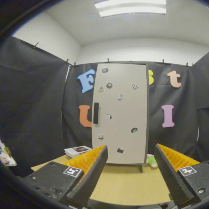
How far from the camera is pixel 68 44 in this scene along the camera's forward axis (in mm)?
1703

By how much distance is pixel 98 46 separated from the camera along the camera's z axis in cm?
190.3

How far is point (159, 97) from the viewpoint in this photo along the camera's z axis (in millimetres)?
1004

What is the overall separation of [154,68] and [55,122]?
5.043ft

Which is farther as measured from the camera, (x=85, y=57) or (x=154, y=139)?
(x=85, y=57)

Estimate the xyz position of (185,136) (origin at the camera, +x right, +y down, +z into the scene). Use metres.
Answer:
(0.913, 0.434, 0.801)

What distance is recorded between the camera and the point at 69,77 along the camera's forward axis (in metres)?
1.420

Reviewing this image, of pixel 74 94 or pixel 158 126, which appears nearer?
pixel 158 126

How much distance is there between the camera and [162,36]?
137.7 centimetres

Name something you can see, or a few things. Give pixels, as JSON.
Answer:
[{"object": "table", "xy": [126, 187]}]

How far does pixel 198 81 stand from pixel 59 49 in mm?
2390

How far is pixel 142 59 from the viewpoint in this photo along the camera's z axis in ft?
4.716

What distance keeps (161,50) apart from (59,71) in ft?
5.772

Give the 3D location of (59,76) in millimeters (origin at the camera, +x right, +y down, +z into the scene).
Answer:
(-682, -453, 1277)

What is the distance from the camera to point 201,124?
680 mm

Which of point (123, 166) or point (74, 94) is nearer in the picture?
point (123, 166)

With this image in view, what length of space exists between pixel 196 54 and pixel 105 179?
2521 millimetres

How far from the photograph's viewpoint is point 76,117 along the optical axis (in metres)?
1.280
